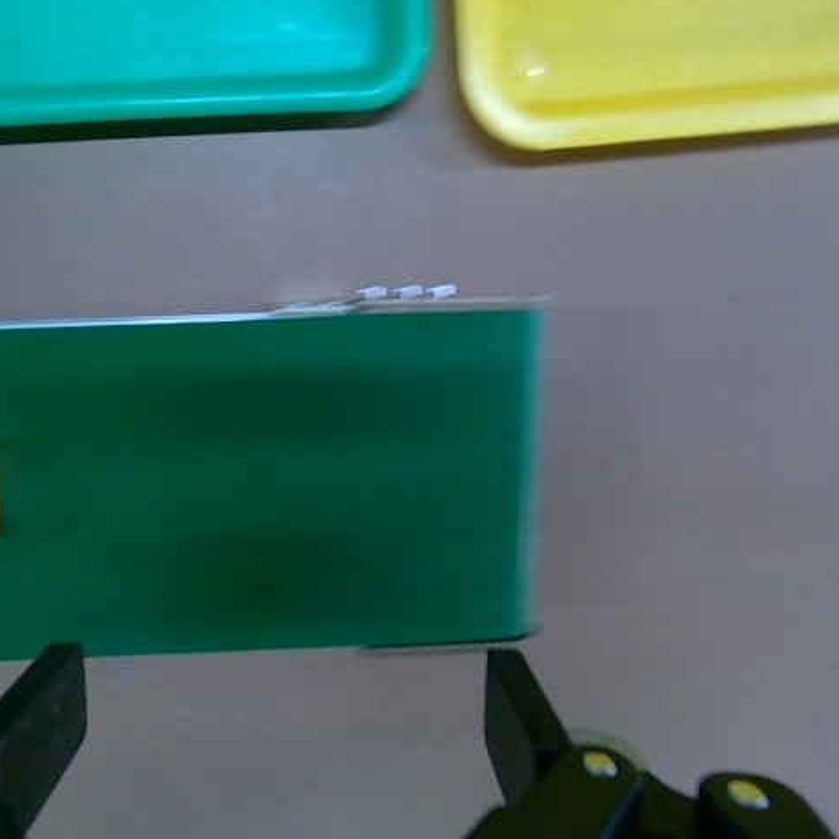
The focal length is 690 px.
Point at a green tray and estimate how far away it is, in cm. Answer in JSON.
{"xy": [235, 481], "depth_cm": 29.0}
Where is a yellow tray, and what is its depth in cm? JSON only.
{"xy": [582, 69], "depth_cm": 32.2}
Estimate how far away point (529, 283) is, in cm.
34.5
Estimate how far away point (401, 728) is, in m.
0.400
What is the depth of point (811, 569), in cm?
38.7
